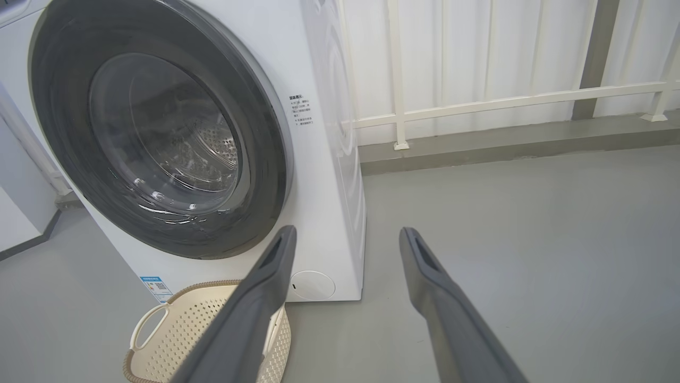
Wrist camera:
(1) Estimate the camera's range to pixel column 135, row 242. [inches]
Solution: 23.5
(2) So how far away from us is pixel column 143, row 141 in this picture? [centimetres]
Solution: 53.6
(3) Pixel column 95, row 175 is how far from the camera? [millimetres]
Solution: 505
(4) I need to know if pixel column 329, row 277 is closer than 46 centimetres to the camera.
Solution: nope
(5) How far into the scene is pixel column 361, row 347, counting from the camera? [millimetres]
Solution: 534
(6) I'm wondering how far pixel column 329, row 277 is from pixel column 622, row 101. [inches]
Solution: 59.5
